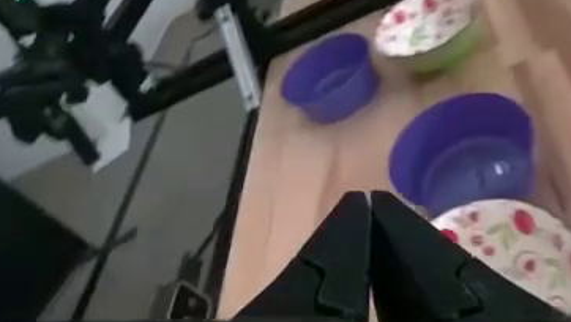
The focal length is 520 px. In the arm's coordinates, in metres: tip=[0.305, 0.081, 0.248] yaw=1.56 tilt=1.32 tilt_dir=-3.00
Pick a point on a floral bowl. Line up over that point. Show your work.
Floral bowl: at (513, 245)
Going straight down, the gripper lands: below the image
Gap right in the image ≈ 0.001 m
Gap up in the image ≈ 0.153 m
Image right, in the arm's axes = (cos(yaw), sin(yaw)) = (cos(1.56), sin(1.56)) = (0.011, 1.000)
Image up, in the arm's axes = (-sin(yaw), cos(yaw)) = (-1.000, 0.011)
Move = gap right × image right + gap up × image up = 0.001 × (0.011, 1.000) + 0.153 × (-1.000, 0.011) = (-0.153, 0.003) m
New position = tip + move = (0.305, 0.081) + (-0.153, 0.003) = (0.152, 0.084) m
Distance to move = √((-0.153)² + 0.003²) = 0.153 m
Lined up before the move (within 0.02 m)? 0.153 ≥ 0.02, so no
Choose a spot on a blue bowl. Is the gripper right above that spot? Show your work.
Blue bowl: at (462, 152)
Going straight down, the gripper lands: below the image
Gap right in the image ≈ -0.011 m
Gap up in the image ≈ 0.269 m
Image right, in the arm's axes = (cos(yaw), sin(yaw)) = (cos(1.56), sin(1.56)) = (0.011, 1.000)
Image up, in the arm's axes = (-sin(yaw), cos(yaw)) = (-1.000, 0.011)
Move = gap right × image right + gap up × image up = -0.011 × (0.011, 1.000) + 0.269 × (-1.000, 0.011) = (-0.269, -0.008) m
New position = tip + move = (0.305, 0.081) + (-0.269, -0.008) = (0.036, 0.073) m
Distance to move = √((-0.269)² + (-0.008)²) = 0.269 m
Lined up (within 0.02 m)? 0.269 ≥ 0.02, so no
